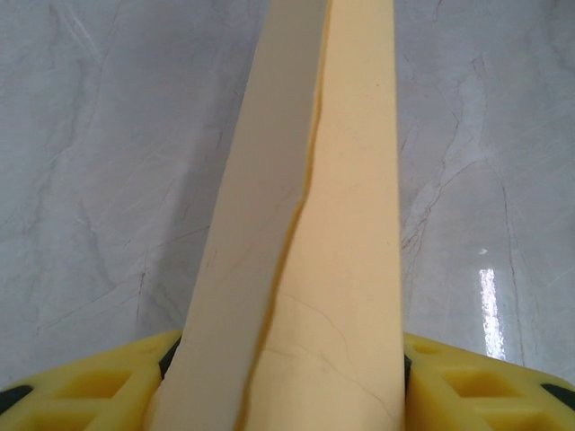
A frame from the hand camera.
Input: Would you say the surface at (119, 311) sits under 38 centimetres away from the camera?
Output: Yes
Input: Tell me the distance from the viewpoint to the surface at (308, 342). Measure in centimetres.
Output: 6.9
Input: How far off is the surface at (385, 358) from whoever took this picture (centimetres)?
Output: 7.1
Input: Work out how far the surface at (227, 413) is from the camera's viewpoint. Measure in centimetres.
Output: 6.5
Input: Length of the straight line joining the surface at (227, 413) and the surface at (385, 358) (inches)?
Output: 1.3
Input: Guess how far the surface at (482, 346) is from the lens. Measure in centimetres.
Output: 15.7
